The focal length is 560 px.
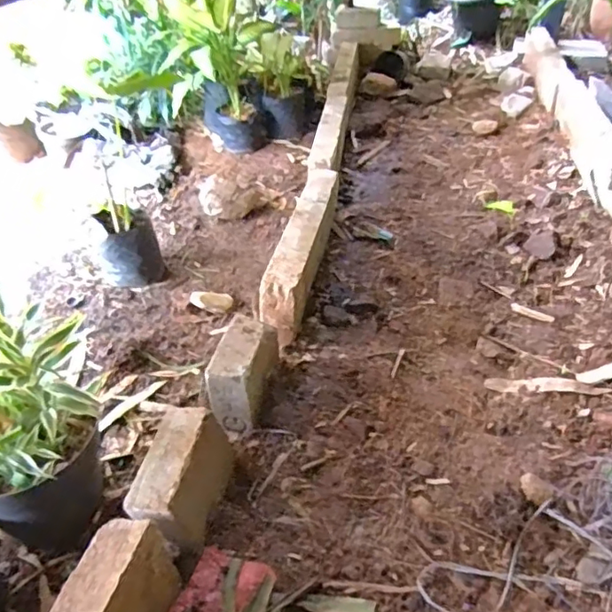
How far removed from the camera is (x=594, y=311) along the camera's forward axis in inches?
47.04

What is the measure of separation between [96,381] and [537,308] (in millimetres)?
941

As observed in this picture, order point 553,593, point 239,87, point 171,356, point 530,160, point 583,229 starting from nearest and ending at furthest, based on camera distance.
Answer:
point 553,593 → point 171,356 → point 583,229 → point 530,160 → point 239,87

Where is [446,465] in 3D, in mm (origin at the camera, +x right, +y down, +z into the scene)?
(231, 262, 925)

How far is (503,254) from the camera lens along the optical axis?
1382 millimetres

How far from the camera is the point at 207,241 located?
60.59 inches

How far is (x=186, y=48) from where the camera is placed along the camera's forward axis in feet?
5.821

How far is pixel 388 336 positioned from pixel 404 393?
0.161m

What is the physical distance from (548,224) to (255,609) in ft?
3.750

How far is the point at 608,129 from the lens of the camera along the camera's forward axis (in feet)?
4.995

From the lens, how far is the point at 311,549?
81.4 centimetres

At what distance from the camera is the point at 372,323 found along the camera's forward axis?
3.992 feet

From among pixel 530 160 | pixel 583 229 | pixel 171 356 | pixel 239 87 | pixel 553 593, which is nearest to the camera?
pixel 553 593

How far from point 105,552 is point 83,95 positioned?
170.0 cm

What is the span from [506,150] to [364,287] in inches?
32.24

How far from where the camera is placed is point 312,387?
3.493ft

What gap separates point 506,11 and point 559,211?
1418 millimetres

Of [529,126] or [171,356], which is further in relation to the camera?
[529,126]

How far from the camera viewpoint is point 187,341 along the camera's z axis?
4.021 ft

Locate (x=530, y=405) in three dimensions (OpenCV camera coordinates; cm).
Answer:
(40.2, 17.8, 100.7)

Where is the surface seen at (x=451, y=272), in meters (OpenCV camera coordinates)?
(0.345, -0.079, 1.340)

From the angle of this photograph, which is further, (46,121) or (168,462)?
(46,121)
